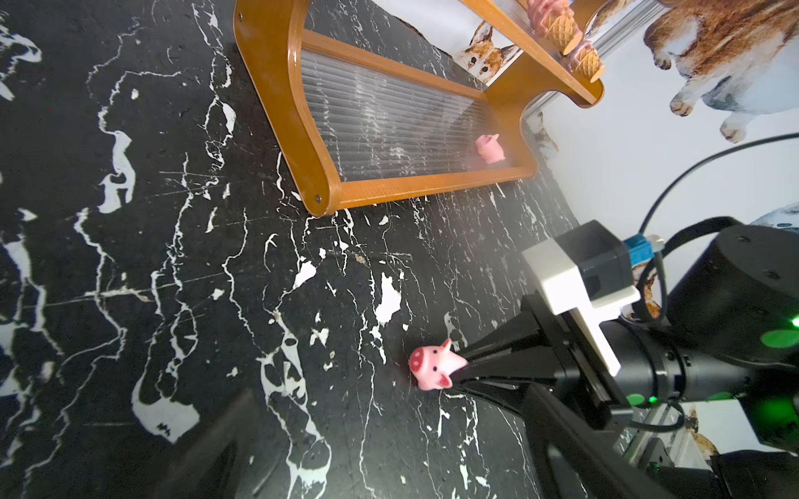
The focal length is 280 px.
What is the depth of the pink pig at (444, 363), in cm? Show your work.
True size ≈ 3.8 cm
Opposite edges: (413, 374), (463, 358)
Size in the image = √((463 - 413)² + (374 - 358)²) = 52 px
Depth = focal length · true size / size in the image = 280 · 3.8 / 52 = 20.5 cm
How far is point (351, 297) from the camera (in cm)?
21.5
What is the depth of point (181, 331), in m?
0.145
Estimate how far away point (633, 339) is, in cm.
18.9
